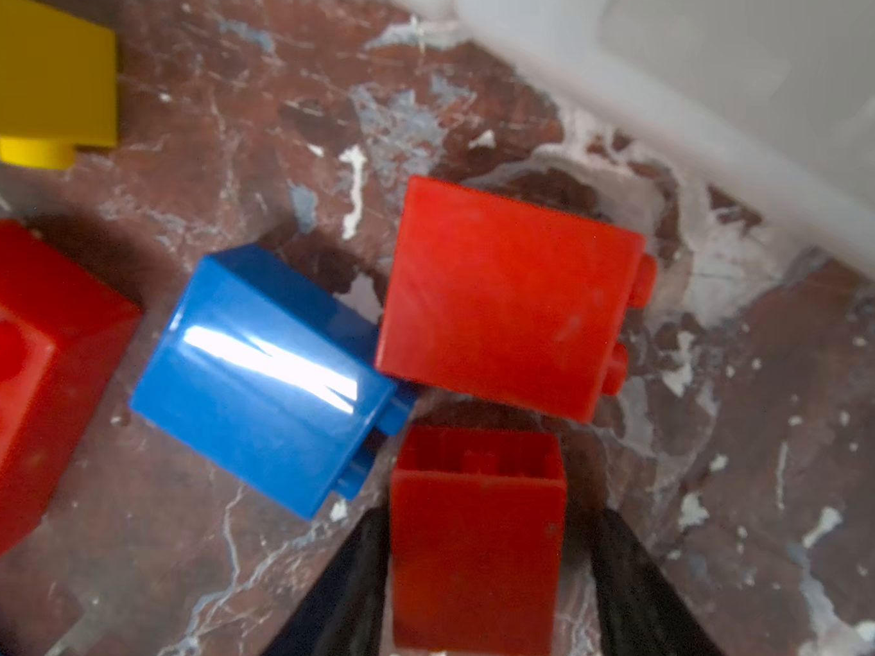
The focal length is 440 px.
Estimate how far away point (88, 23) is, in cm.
7.4
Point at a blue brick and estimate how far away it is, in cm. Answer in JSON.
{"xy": [262, 386], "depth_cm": 7.6}
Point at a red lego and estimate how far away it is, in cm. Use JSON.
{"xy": [5, 330], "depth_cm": 7.3}
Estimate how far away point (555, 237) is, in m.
0.068
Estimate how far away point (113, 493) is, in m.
0.101
